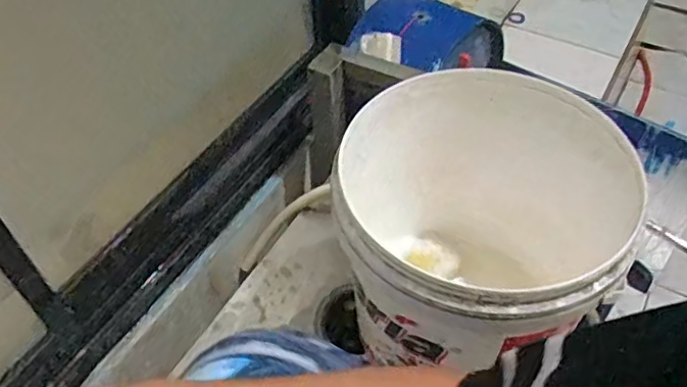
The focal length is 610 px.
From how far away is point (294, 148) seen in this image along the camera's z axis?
3.352 ft

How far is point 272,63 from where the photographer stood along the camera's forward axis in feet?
4.046

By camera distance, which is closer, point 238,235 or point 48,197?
point 238,235

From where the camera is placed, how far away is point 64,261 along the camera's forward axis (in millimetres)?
1240

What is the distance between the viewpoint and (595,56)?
6.630 ft

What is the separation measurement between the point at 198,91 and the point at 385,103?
2.194 ft

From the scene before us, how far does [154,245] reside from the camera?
91.4 cm

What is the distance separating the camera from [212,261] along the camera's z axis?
38.93 inches

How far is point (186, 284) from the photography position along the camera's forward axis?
3.106 feet

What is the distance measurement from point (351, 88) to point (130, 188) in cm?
63.3

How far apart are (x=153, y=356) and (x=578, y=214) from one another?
0.629 m

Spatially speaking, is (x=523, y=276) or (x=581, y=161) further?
(x=523, y=276)

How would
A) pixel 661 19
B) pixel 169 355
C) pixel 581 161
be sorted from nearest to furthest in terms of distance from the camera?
pixel 581 161
pixel 169 355
pixel 661 19

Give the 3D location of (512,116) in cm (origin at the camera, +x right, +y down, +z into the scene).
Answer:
(20.3, -9.2, 72.9)

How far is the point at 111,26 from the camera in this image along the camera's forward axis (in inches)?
45.58

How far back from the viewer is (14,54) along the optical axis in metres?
1.146

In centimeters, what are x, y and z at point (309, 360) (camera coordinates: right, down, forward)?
(-3.1, 15.4, 56.6)

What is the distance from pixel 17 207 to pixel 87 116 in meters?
0.224

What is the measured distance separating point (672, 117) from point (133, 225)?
1.922 m

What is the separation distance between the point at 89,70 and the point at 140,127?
0.149 meters

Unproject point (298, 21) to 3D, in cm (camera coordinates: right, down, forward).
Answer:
(-8.5, -32.5, 115.8)

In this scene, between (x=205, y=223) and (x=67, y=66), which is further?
(x=67, y=66)

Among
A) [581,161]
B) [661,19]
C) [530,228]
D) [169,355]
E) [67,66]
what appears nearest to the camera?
[581,161]
